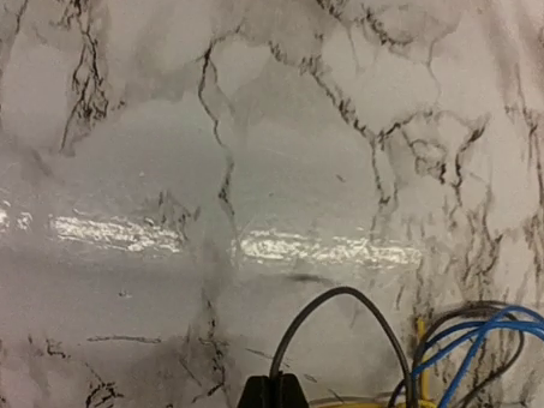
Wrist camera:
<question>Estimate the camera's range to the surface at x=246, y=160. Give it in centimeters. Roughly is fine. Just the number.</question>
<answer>12</answer>
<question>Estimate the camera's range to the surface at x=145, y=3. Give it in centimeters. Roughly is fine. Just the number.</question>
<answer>12</answer>
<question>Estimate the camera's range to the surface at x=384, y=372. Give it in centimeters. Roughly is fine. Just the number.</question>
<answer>12</answer>
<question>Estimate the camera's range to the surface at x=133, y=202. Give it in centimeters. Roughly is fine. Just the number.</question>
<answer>12</answer>
